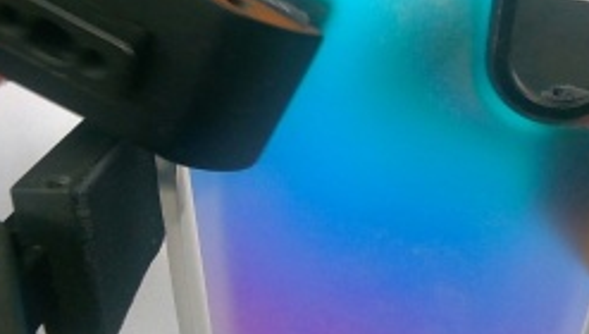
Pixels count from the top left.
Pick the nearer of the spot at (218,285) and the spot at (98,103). spot at (98,103)
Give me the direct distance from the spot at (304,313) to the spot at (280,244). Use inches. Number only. 0.6
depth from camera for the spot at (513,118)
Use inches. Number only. 2.8
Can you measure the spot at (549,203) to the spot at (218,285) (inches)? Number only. 2.2
